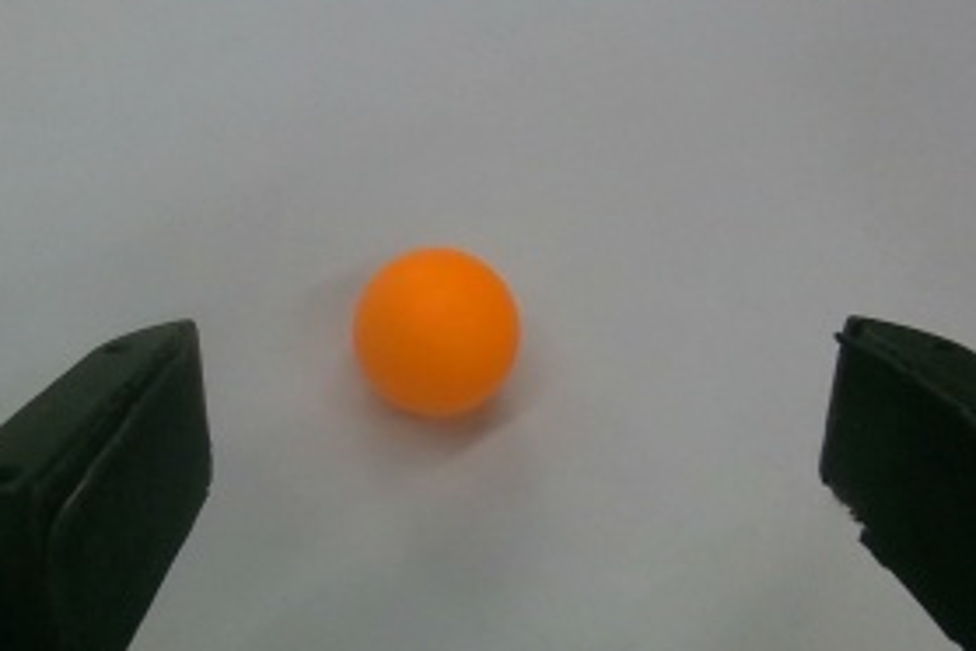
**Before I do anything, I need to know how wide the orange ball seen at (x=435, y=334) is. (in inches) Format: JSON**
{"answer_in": 1.5}

